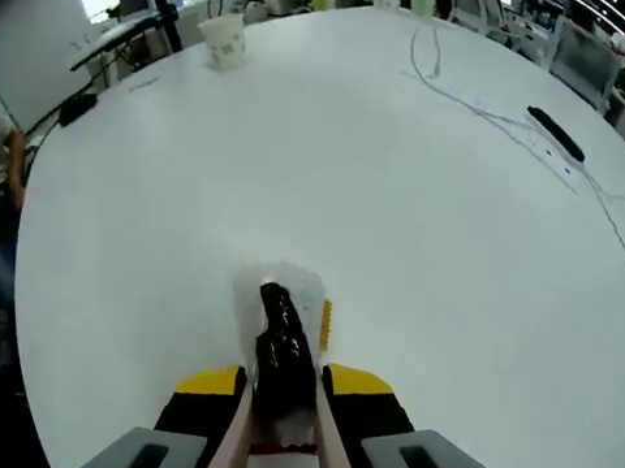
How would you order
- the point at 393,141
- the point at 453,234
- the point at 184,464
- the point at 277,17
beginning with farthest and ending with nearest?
the point at 277,17, the point at 393,141, the point at 453,234, the point at 184,464

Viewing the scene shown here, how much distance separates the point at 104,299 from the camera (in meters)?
0.161

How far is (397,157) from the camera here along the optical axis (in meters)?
0.230

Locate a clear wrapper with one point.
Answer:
(287,287)

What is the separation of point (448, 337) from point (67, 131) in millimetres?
621

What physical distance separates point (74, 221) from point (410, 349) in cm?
31.9

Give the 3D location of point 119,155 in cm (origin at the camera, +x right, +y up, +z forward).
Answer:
(-22.7, 9.6, 26.0)

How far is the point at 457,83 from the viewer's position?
0.328 meters

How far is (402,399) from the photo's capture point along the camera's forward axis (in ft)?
0.419

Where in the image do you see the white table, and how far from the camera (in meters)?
(384, 203), 0.202 meters

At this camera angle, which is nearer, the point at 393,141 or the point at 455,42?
the point at 393,141

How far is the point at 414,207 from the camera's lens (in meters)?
0.200

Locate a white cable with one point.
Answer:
(482, 109)

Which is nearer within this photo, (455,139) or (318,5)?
(455,139)

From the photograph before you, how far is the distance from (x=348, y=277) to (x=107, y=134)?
37.6 centimetres

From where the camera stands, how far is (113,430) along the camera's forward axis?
10.8 centimetres

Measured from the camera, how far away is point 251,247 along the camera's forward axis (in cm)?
18.4

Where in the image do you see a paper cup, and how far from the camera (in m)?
(223, 40), 0.324 m

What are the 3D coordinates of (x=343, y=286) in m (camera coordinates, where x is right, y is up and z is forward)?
(0.019, -0.032, 0.167)

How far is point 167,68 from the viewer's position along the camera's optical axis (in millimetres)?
415

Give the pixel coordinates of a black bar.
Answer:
(554, 131)

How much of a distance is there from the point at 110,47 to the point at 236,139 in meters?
0.558
